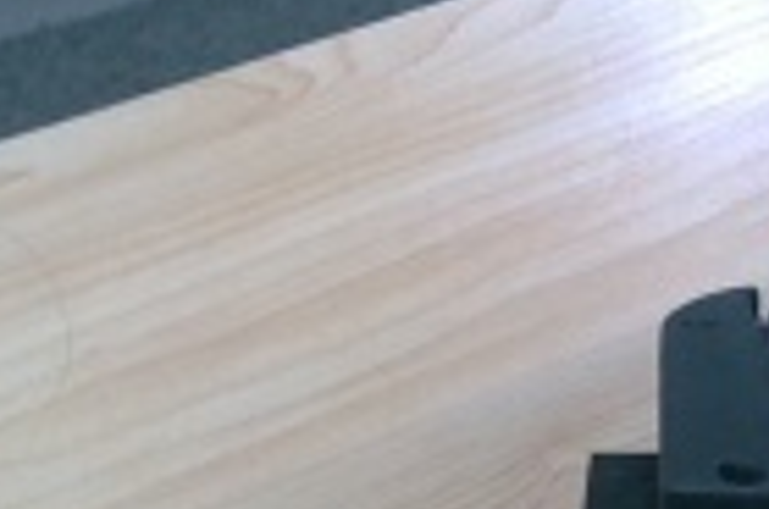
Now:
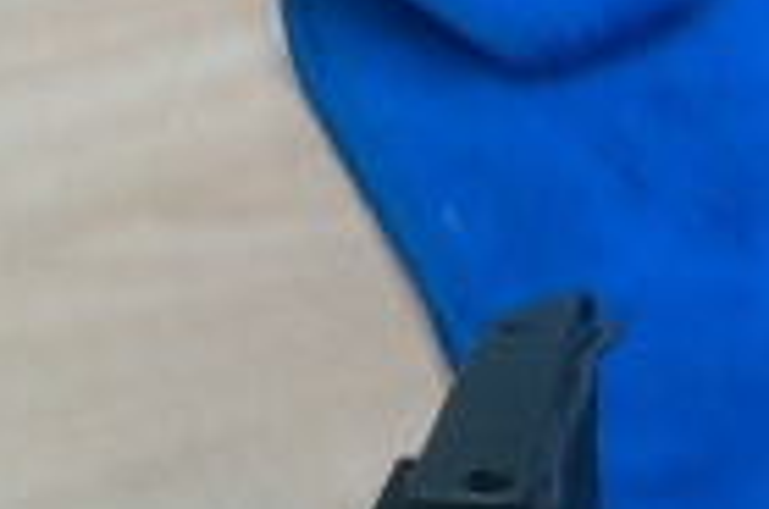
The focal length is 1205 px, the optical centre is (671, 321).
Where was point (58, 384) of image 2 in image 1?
out of view
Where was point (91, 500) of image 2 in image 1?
out of view
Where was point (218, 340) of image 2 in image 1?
out of view
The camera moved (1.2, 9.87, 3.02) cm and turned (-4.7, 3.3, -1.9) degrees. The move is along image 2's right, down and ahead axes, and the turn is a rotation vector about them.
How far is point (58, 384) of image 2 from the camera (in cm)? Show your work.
Same point in image 1: out of view, so can't triangulate
Estimated depth ≈ 17.3 cm
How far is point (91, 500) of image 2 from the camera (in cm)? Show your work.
Same point in image 1: out of view, so can't triangulate
Estimated depth ≈ 16.3 cm
